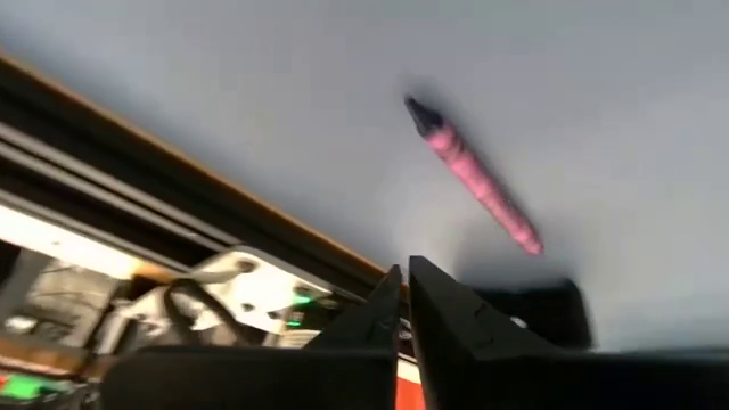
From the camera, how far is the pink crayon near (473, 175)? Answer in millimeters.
124 mm
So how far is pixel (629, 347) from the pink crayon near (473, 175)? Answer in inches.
8.6 in
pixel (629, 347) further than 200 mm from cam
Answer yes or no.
Yes
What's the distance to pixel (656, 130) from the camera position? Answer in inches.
4.1 in
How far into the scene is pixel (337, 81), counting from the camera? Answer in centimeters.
10.5 cm
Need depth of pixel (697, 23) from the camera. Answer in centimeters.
7.9 cm
